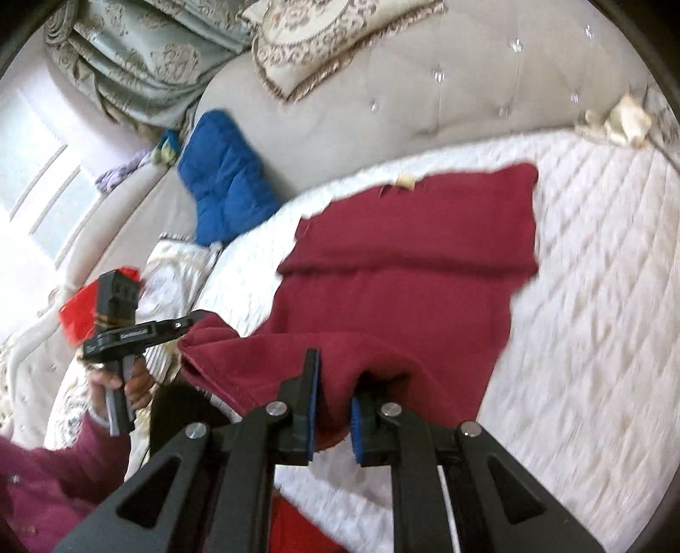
Find a blue padded jacket. Give the pixel, then the depth in inches.
=> [225, 179], 30 inches
From where the camera sits, does the point at [350, 117] lie nearer than the point at [416, 321]? (yes/no)
=> no
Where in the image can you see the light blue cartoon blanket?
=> not found
